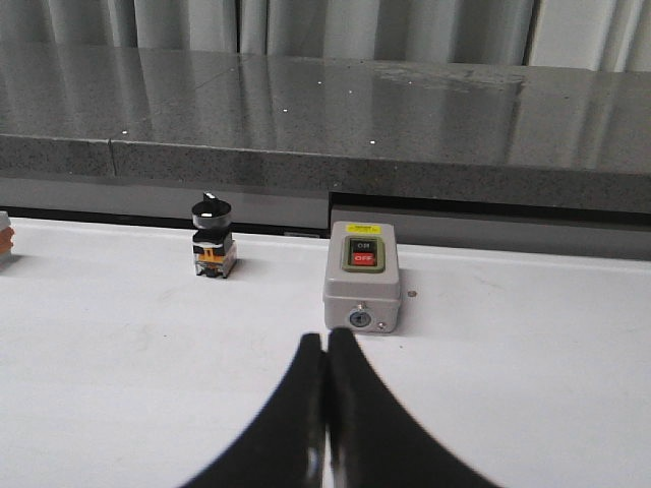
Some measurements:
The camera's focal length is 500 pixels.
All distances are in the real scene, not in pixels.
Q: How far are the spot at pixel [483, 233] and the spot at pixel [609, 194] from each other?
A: Looks like 4.4 in.
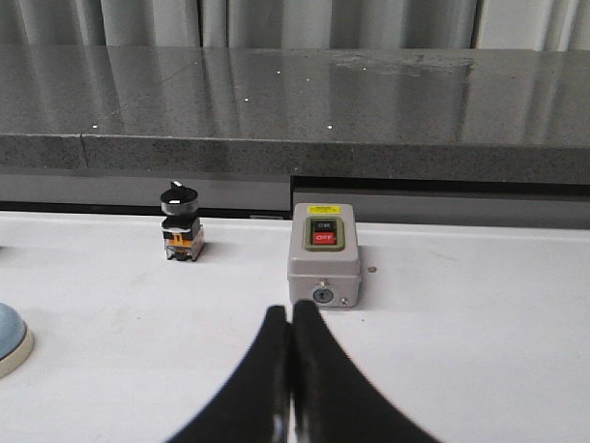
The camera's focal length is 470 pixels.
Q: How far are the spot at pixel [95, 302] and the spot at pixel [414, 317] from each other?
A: Looks like 10.2 in.
